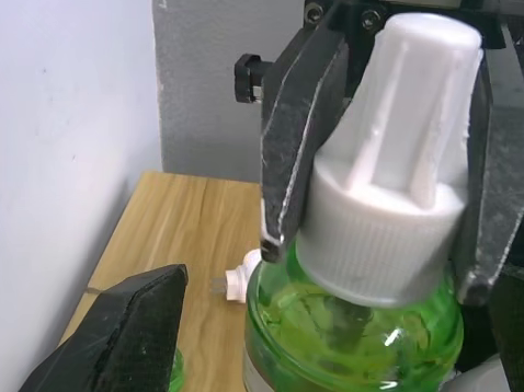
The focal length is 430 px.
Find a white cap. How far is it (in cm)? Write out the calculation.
Pixel: (387, 197)
Edge pixels: (363, 303), (427, 14)
Size in the image = √((427 − 363)² + (303 − 14)²) = 296 px
True size ≈ 5.1 cm
Depth = focal length × true size / size in the image = 430 × 5.1 / 296 = 7.4 cm
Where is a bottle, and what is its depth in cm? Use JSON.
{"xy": [355, 333], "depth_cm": 8.7}
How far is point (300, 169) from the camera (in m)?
0.072
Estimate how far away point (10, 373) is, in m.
0.308
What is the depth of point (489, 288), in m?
0.071
